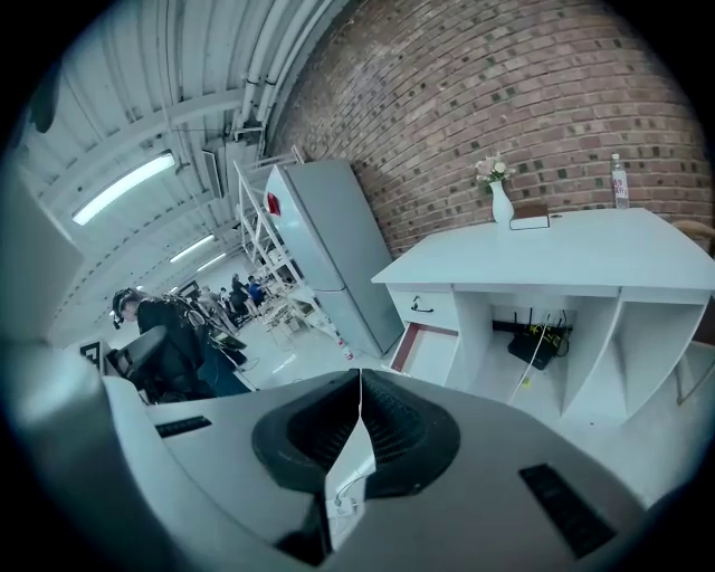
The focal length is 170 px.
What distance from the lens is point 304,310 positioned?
2.476 m

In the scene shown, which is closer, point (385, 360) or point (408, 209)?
point (408, 209)

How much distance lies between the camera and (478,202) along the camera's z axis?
2.446ft

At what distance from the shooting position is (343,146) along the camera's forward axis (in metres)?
1.110

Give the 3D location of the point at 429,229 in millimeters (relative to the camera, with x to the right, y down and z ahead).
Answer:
(464, -358, 1048)

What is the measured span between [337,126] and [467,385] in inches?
76.64

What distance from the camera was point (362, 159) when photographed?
107.9 cm

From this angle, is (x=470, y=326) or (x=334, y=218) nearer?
(x=470, y=326)

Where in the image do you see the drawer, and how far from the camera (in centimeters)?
(430, 348), 82.0 centimeters

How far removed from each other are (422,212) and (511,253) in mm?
684

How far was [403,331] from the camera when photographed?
1.424m

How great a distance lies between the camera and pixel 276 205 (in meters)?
1.006

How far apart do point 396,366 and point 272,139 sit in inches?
108.65

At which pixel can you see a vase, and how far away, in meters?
[499, 201], 0.616 meters

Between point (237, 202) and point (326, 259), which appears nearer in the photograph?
point (326, 259)

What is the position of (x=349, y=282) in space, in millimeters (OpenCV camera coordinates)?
(-68, -9, 1094)

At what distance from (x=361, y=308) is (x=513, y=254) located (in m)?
0.909

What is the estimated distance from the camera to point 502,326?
3.047ft

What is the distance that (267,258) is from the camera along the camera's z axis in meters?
2.084
